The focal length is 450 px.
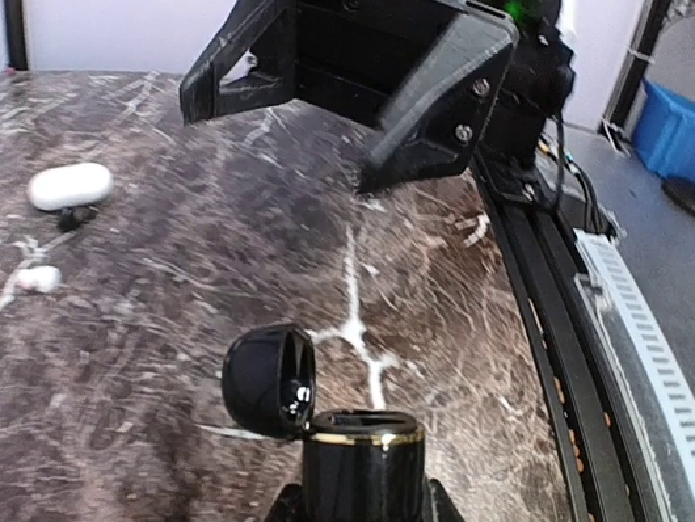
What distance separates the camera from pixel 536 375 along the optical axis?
0.244m

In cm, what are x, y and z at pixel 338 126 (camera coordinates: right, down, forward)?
(-0.9, -14.5, 47.1)

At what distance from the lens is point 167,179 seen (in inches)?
13.63

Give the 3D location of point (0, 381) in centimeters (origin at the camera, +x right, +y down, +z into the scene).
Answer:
(-18.1, 6.2, 18.1)

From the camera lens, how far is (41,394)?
18.3 cm

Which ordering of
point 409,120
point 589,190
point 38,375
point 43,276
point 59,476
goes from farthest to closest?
1. point 589,190
2. point 43,276
3. point 38,375
4. point 59,476
5. point 409,120

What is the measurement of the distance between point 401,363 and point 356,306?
4.8 centimetres

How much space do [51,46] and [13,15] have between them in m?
0.095

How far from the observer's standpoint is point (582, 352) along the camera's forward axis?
26.4cm

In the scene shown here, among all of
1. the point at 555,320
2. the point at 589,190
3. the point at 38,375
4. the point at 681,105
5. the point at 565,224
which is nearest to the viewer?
the point at 38,375

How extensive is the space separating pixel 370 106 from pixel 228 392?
0.148 meters

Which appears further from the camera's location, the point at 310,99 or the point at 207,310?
the point at 207,310

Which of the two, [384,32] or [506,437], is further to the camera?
[506,437]

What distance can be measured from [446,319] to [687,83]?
0.900 metres

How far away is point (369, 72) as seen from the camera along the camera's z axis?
0.182m

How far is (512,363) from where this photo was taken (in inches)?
9.80

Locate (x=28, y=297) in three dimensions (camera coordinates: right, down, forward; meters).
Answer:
(-0.195, 0.022, 0.227)

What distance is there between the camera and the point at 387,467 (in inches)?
2.62

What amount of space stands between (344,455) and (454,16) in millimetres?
148

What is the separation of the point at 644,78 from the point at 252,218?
0.642m

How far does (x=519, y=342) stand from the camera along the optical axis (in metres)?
0.262

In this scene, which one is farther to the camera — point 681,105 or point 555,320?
point 681,105

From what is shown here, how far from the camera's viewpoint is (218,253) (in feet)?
0.938
